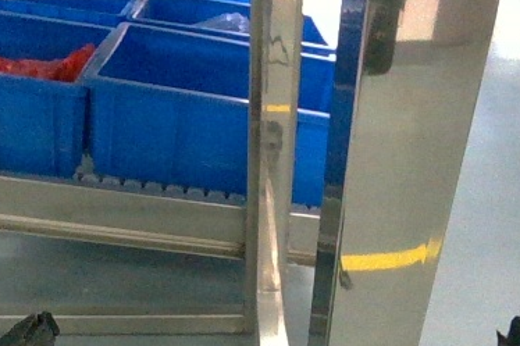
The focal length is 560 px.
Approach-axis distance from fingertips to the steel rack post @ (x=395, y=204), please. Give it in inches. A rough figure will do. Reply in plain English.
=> The forward distance from the fingertips along the tool axis to the steel rack post @ (x=395, y=204) is 3 inches.
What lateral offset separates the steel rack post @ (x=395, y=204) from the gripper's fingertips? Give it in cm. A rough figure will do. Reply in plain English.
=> The TCP must translate sideways to align with the steel rack post @ (x=395, y=204), by 5 centimeters to the right.
